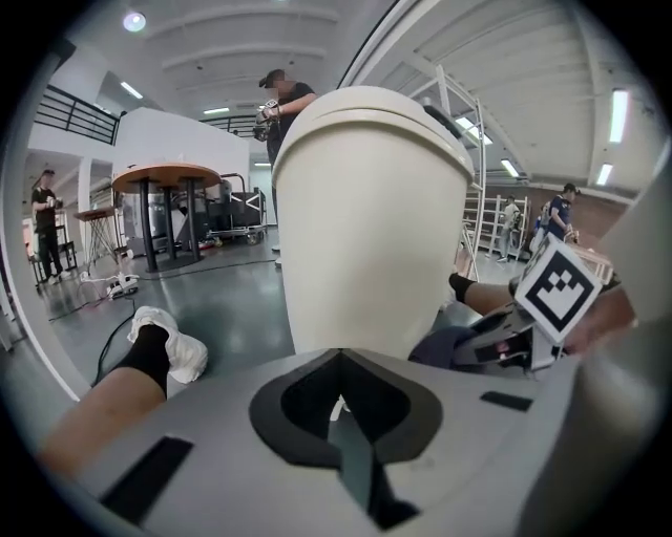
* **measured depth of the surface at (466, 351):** 0.149 metres
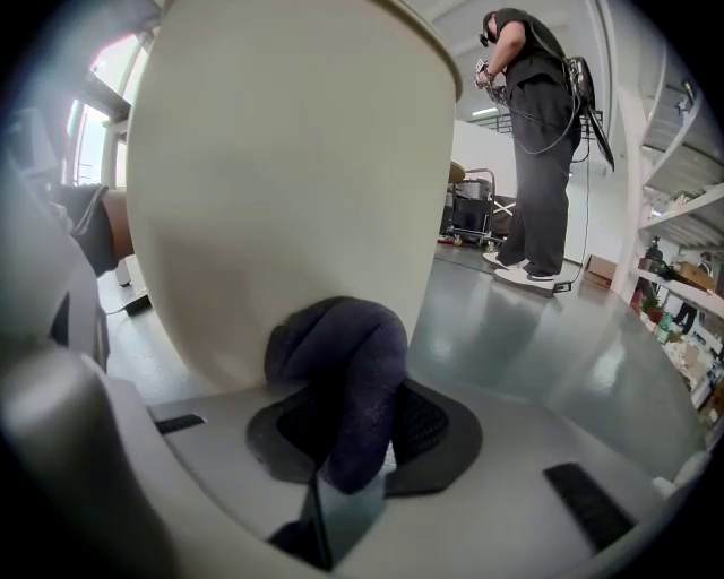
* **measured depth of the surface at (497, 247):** 1.488 metres
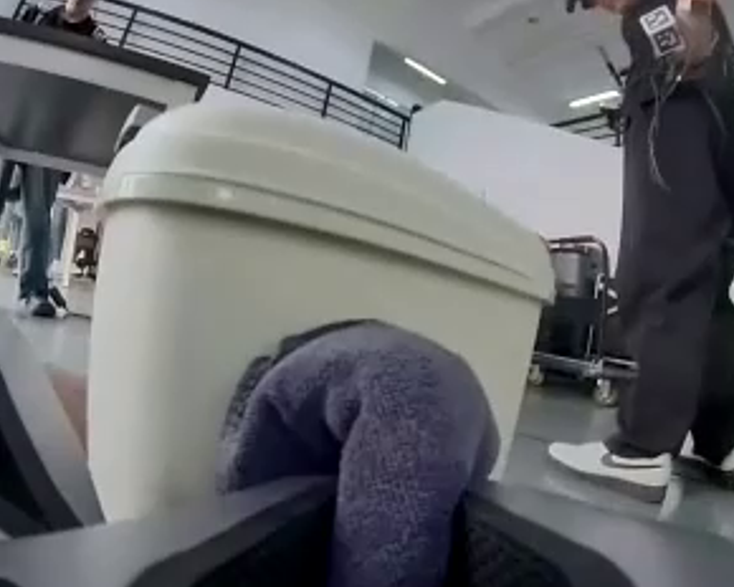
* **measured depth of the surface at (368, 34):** 5.949 metres
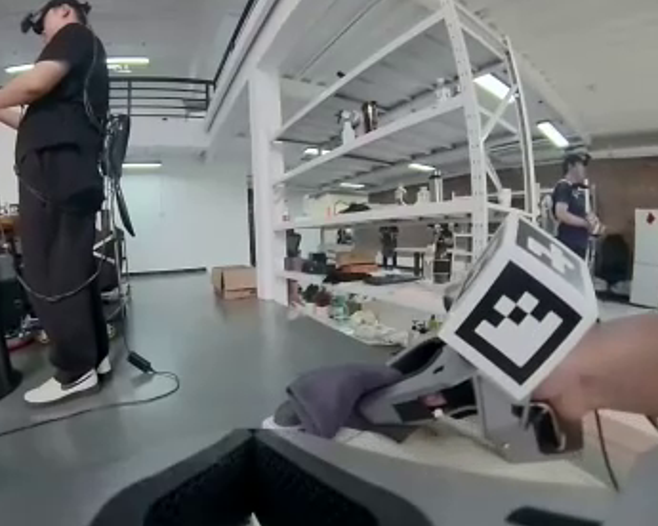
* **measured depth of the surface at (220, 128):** 3.884 metres
